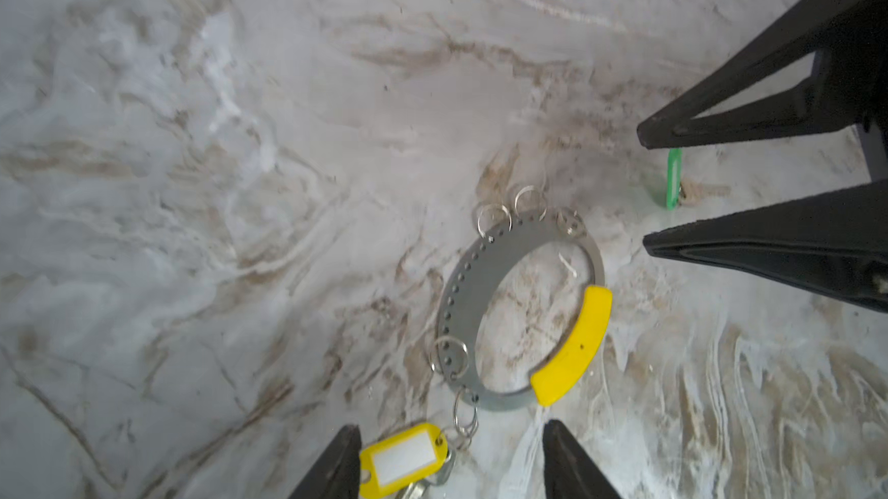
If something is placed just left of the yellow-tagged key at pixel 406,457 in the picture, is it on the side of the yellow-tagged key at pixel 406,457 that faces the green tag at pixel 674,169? no
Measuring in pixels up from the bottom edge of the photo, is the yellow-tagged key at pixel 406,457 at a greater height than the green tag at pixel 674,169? no
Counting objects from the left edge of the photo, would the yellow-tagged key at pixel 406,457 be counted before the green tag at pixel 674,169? yes
